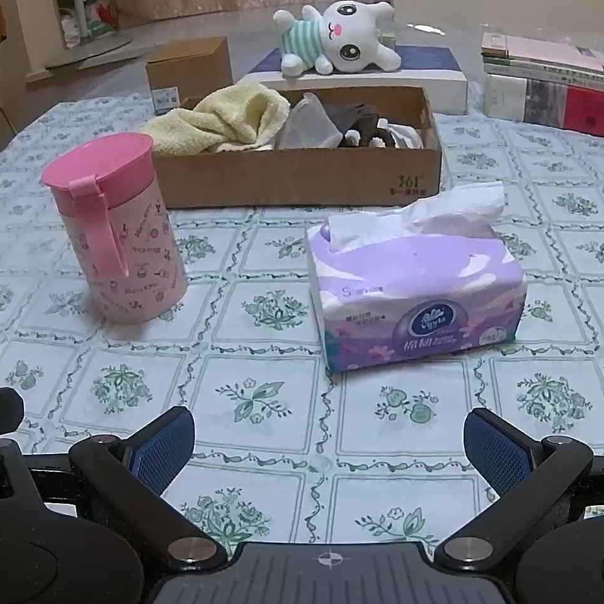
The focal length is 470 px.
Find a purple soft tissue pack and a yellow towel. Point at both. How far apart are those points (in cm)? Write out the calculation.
Purple soft tissue pack: at (416, 294), depth ≈ 27.7 cm
Yellow towel: at (227, 119), depth ≈ 48.6 cm
Offset across the image ≈ 25.6 cm
Depth offset = 48.6 - 27.7 = 20.9 cm
Distance = √(offset across the image² + depth offset²) = √(25.6² + 20.9²) = 33.0 cm
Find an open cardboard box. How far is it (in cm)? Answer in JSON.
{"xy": [306, 177], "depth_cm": 45.5}
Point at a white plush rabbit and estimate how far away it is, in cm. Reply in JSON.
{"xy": [341, 37], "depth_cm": 62.0}
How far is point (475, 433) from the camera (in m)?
0.12
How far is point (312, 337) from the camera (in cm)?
34.1
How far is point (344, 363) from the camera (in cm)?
30.2
